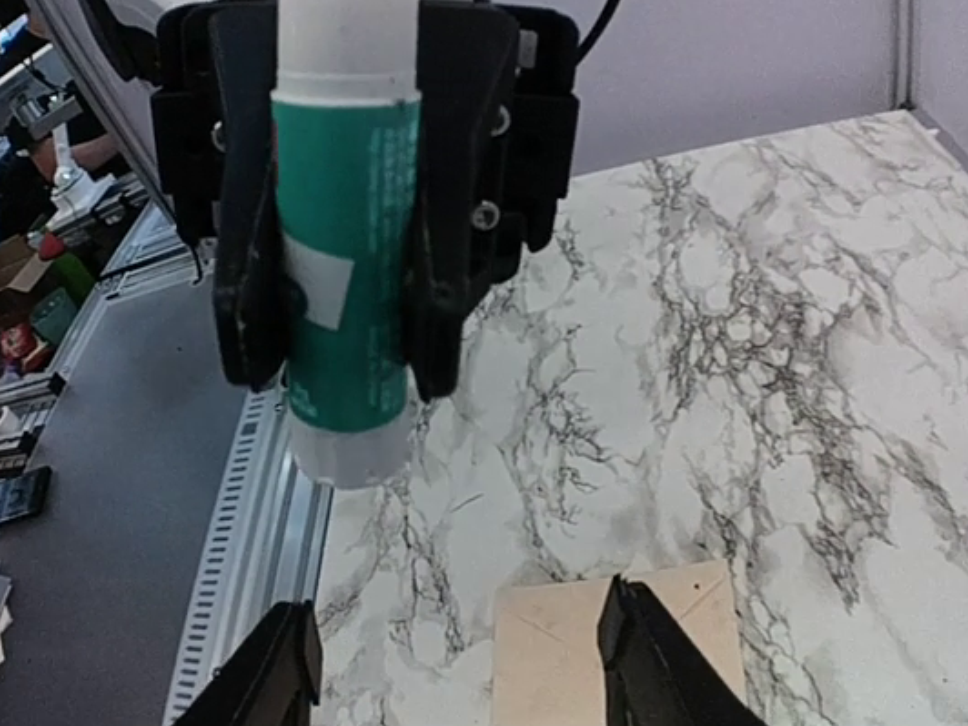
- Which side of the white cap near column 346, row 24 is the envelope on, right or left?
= right
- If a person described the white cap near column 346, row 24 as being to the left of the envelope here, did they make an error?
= no
